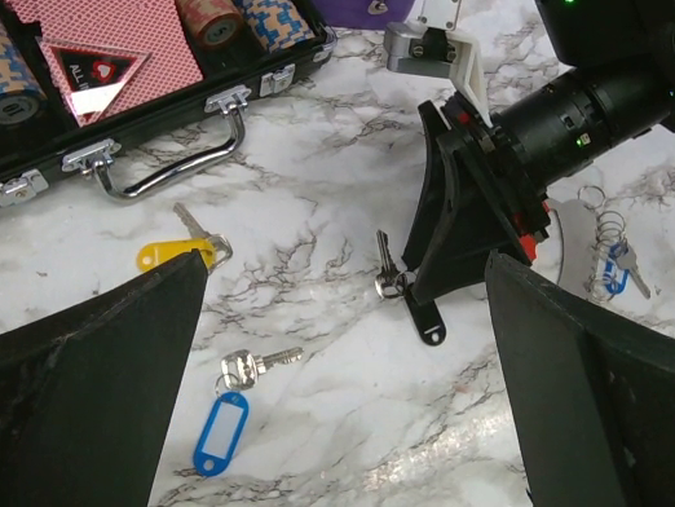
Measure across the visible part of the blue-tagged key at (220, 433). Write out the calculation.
True size ~ 2.2 cm
Edges: (205, 427), (238, 441)
Size in pixels = sqrt((238 - 205)**2 + (441 - 427)**2) = 36 px
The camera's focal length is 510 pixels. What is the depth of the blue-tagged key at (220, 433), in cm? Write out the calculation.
Distance from the camera = focal length * true size / size in pixels = 510 * 2.2 / 36 = 31.2 cm
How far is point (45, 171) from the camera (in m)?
0.30
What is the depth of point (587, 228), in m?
0.45
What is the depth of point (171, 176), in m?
0.35
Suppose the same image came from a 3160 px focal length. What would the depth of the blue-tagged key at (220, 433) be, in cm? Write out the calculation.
Distance from the camera = focal length * true size / size in pixels = 3160 * 2.2 / 36 = 193.1 cm
